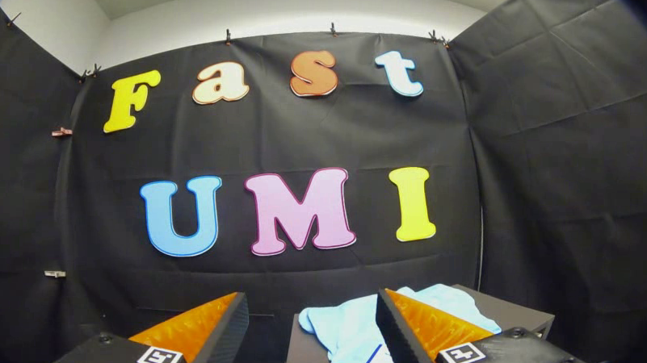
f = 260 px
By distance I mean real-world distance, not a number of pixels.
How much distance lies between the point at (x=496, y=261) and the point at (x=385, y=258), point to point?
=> 44.5 cm
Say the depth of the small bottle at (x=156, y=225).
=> I can't find the small bottle in this picture.
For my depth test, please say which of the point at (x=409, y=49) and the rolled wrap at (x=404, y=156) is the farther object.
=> I can't tell, because I don't see any rolled wrap.
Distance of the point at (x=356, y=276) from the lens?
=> 81.3 cm
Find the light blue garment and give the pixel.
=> (x=355, y=343)
